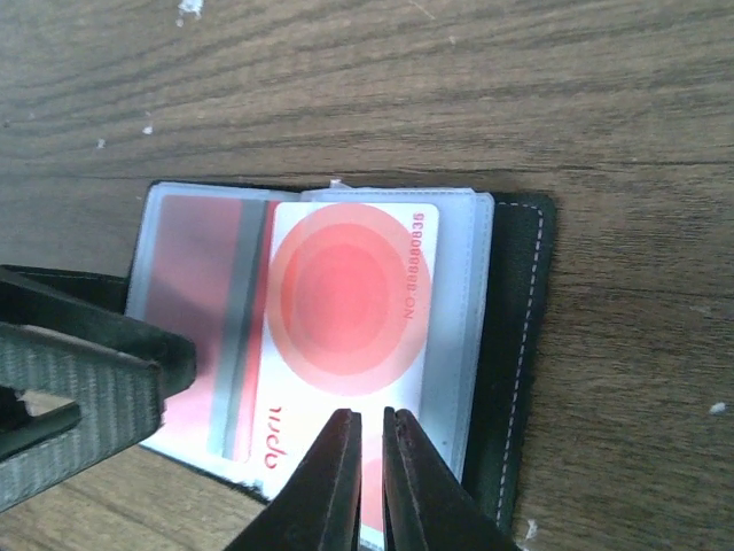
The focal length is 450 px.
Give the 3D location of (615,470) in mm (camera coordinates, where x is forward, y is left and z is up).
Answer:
(104, -59, -46)

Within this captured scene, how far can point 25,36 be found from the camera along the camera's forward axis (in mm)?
251

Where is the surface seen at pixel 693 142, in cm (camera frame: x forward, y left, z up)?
(10.4, -7.7, 3.1)

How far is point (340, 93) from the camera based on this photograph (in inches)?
5.91

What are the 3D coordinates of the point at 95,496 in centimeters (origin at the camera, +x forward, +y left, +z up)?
(18.6, 11.3, -9.3)

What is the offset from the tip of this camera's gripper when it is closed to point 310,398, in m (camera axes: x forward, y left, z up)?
(0.034, 0.017, -0.001)

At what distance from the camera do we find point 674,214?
0.341 ft

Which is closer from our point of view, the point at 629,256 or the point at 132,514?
the point at 629,256

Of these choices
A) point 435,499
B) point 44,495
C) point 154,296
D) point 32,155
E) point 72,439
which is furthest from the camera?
point 32,155

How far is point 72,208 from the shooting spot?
21.4 cm

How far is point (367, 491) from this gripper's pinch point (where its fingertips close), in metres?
0.029

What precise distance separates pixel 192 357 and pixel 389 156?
0.292ft

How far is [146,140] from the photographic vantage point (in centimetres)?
19.4

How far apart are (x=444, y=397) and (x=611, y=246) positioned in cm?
5.6

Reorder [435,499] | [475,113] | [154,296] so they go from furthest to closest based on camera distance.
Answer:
[154,296]
[475,113]
[435,499]

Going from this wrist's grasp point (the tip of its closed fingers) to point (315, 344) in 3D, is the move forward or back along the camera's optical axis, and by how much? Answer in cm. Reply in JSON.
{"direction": "forward", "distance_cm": 3.3}

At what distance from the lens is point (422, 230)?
0.114m

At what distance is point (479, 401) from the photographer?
0.113 metres

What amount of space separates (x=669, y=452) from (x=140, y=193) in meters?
0.204

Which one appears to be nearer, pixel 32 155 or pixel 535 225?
pixel 535 225

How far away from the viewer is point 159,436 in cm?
15.8

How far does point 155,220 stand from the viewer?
0.170m

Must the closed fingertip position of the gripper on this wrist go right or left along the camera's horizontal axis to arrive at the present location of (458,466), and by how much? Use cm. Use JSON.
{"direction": "right", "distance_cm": 2.2}

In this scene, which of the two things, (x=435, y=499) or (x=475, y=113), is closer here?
(x=435, y=499)

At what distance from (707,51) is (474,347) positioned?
8.9 centimetres

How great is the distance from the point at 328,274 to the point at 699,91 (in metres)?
0.101

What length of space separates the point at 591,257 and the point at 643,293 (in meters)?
0.014
